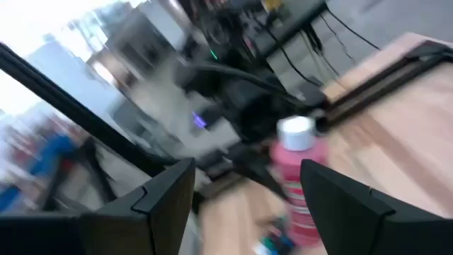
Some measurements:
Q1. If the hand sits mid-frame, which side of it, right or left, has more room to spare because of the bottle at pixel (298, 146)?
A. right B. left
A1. B.

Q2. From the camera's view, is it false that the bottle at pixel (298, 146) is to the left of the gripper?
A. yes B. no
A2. A.

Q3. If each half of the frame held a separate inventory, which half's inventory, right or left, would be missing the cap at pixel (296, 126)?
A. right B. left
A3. B.

